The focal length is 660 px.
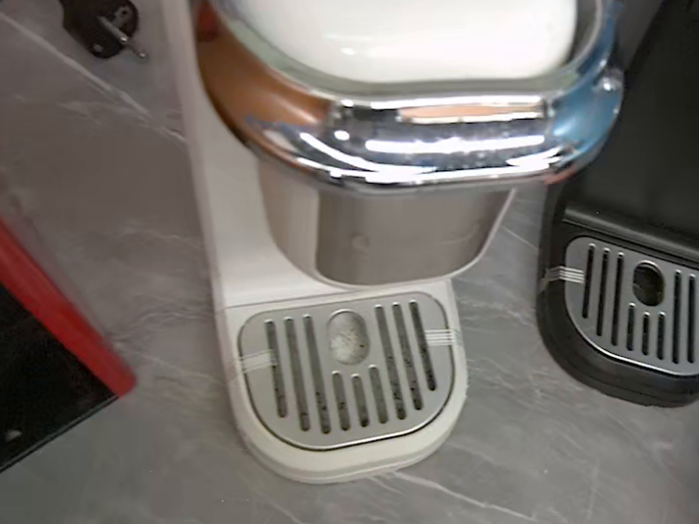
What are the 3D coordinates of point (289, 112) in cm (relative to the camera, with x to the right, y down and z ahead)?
(-1.0, -2.6, 13.4)

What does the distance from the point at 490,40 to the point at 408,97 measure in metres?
0.02

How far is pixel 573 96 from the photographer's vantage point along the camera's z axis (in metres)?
0.14

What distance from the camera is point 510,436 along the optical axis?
0.33 m

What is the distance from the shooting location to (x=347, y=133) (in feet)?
0.44

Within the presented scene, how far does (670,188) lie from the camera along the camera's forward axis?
1.143ft

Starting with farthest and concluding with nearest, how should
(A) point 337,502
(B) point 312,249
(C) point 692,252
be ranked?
(C) point 692,252, (A) point 337,502, (B) point 312,249

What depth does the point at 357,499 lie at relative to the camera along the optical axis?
12.32 inches

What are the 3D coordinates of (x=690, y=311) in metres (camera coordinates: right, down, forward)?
(0.197, 0.026, 0.351)

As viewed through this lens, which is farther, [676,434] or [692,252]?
[692,252]

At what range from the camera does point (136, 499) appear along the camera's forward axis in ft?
1.02

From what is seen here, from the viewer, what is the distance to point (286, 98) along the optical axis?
0.13 m

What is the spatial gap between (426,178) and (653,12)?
0.22 metres

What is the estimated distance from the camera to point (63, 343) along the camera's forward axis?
278 millimetres

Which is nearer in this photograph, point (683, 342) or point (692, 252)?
point (683, 342)

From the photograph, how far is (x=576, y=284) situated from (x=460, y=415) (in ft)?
0.32
